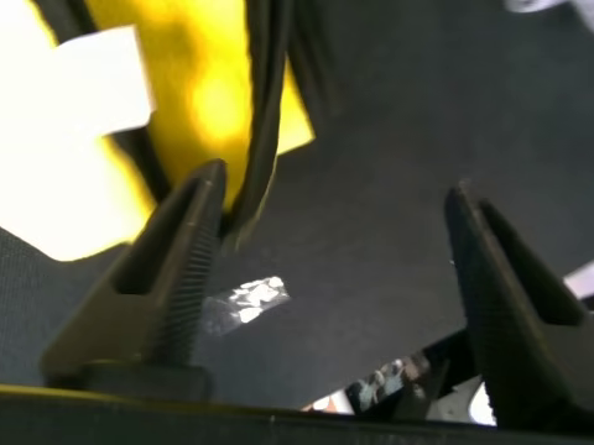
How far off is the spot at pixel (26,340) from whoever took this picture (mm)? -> About 227mm
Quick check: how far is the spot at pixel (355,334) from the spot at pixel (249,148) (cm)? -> About 18.3cm
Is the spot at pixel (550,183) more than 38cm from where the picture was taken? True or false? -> False
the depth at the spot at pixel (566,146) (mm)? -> About 258mm
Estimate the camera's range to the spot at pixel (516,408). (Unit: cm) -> About 8.6cm
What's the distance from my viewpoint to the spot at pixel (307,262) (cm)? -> About 25.1cm
